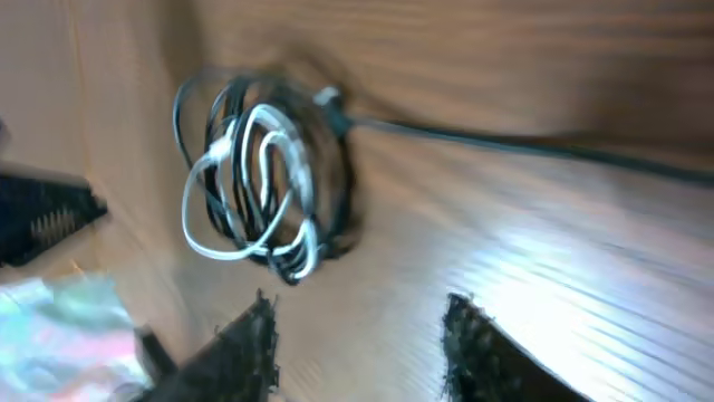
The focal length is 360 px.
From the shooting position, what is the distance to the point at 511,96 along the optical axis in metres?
0.138

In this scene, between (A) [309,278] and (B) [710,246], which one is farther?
(A) [309,278]

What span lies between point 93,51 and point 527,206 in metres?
0.724

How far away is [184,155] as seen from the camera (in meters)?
0.380

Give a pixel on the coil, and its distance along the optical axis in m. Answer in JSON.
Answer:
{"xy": [262, 184], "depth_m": 0.269}

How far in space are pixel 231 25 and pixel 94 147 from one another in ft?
1.991

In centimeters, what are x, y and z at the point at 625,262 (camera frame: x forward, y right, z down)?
(12.0, 9.1, 2.1)

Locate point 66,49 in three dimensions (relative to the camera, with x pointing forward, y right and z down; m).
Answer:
(0.689, -0.553, -0.288)

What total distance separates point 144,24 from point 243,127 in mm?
266

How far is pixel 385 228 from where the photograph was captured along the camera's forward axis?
194 mm

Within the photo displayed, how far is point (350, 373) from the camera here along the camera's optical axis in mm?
236

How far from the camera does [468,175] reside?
15.6cm

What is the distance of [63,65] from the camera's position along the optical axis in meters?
0.694

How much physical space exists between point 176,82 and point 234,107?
0.470 feet

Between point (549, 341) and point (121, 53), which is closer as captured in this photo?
point (549, 341)

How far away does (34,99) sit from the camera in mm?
681

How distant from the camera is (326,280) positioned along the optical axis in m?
0.239
